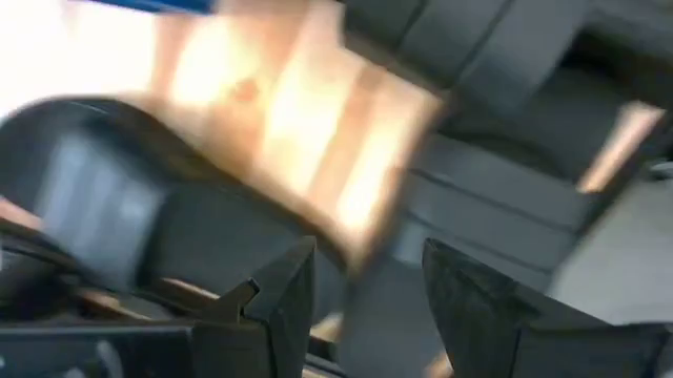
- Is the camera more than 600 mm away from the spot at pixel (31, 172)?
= No.
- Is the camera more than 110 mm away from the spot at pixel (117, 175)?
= Yes.
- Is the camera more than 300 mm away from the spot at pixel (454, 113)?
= No.
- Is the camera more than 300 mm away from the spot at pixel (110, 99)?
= No.
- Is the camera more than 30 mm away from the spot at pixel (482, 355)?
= Yes.
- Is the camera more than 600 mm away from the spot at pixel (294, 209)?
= No.
